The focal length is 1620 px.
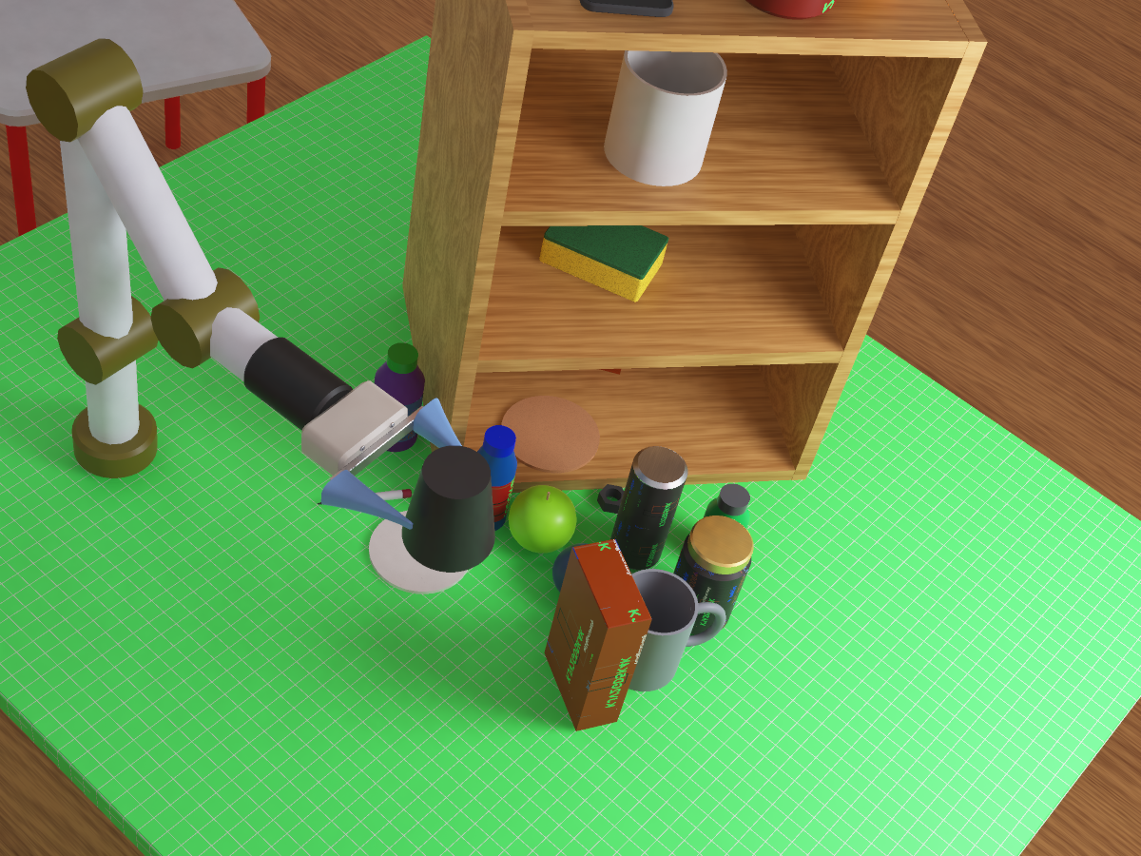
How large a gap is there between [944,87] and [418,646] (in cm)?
68.3

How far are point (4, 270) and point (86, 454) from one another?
303 millimetres

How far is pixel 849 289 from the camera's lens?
5.121 feet

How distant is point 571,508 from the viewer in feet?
5.19

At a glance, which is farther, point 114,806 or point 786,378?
point 786,378

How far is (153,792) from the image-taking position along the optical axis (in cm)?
136.7

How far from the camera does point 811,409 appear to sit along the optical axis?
1663 millimetres

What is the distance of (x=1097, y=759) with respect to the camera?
2477 millimetres

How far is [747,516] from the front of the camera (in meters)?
1.58

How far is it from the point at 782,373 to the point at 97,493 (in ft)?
2.34

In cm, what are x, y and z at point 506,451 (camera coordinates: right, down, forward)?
(-6.1, 2.2, 153.2)

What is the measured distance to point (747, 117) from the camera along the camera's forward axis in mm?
1504

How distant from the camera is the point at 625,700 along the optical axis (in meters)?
1.50

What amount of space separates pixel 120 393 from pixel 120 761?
1.132 ft

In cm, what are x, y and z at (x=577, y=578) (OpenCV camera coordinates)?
(0.6, 13.0, 140.5)

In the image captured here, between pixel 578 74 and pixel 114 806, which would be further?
pixel 578 74

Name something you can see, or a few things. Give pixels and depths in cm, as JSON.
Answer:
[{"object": "coaster", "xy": [552, 434], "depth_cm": 168.5}, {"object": "jar", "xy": [715, 564], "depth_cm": 148.5}]

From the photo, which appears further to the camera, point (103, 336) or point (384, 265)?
point (384, 265)
